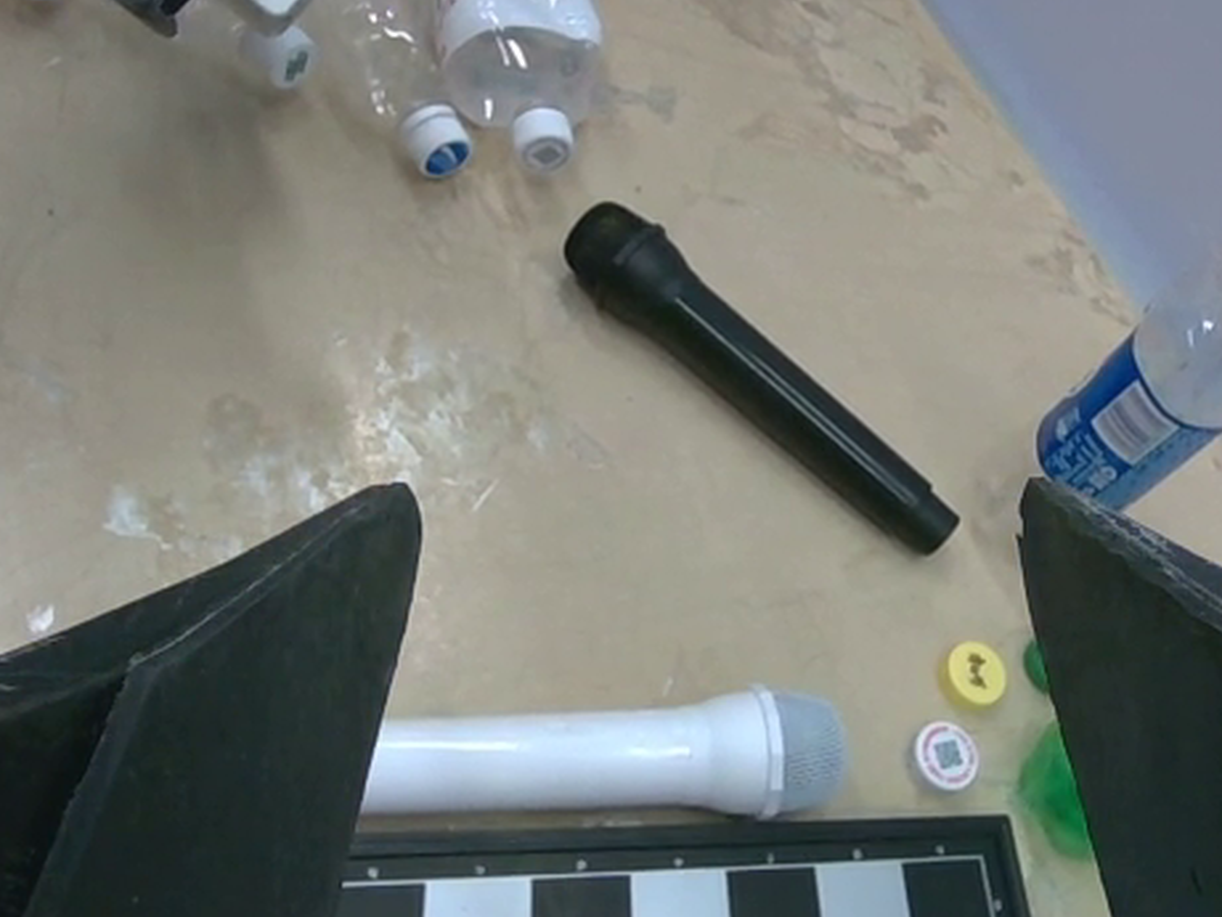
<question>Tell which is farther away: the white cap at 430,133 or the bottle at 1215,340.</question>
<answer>white cap</answer>
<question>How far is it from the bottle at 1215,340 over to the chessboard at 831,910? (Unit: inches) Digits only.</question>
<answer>10.1</answer>
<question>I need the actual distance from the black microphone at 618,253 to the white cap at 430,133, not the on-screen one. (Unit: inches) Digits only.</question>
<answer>4.7</answer>
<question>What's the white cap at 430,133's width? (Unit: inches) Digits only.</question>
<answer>1.3</answer>
